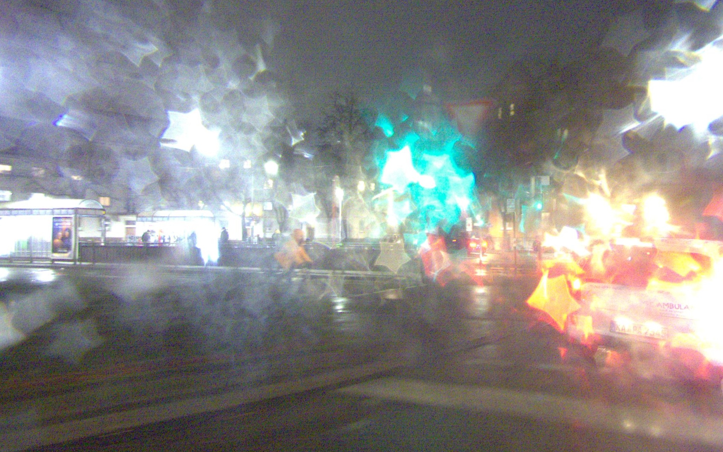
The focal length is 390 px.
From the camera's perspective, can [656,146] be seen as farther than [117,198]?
No

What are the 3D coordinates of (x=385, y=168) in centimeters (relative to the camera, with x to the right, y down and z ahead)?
(210, -486, 3419)

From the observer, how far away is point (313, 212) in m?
58.0

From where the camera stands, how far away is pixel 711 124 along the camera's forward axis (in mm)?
27627

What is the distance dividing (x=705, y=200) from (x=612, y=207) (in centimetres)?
626

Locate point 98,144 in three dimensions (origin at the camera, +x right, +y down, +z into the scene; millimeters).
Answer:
(-34754, -10404, 51642)

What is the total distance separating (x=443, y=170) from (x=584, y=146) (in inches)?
1048

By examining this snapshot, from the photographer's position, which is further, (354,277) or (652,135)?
(652,135)

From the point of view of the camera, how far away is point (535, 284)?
11.9 m

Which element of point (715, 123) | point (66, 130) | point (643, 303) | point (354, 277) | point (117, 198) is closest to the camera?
point (643, 303)

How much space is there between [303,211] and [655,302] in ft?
182

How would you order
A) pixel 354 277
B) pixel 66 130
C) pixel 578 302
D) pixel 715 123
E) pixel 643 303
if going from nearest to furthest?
pixel 643 303 < pixel 578 302 < pixel 354 277 < pixel 715 123 < pixel 66 130

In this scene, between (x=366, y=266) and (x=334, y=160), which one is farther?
(x=334, y=160)

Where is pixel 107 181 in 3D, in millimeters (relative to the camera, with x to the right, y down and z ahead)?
(-33905, -5790, 52202)

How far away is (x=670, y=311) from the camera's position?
3806 millimetres

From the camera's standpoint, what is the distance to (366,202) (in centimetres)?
5909

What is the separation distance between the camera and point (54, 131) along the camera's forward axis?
158ft

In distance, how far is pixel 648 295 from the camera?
12.9ft

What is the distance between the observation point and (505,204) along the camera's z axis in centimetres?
2037

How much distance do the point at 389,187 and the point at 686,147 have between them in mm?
22953

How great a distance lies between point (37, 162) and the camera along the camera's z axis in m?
47.4

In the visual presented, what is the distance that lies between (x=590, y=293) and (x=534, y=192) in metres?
9.39

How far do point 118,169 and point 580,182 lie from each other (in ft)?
182
